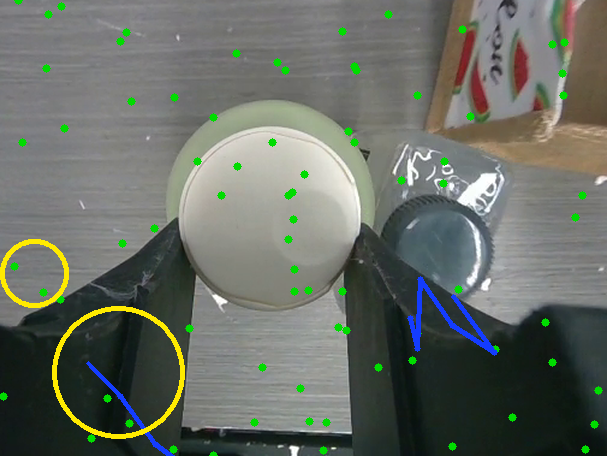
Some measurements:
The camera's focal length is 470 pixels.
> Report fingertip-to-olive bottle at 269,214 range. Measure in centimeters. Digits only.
2.7
